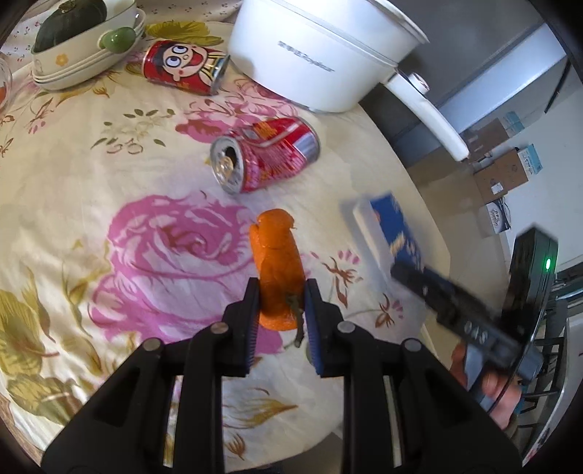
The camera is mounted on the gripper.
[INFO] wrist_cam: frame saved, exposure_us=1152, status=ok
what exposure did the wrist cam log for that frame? The logged exposure was 1152 µs.
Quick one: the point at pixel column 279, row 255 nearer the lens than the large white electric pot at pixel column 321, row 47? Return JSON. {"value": true}
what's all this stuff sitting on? A table with a tablecloth on it
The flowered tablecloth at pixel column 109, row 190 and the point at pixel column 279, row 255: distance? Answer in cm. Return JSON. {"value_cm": 14.3}
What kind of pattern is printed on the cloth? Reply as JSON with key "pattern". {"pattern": "floral"}
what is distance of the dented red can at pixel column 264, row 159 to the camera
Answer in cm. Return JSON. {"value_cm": 15.4}
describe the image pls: A black gripper holds a wrinkled orange item above a covered table with cans, a white pot and stacked bowls, while a second gripper on the right holds a small carton.
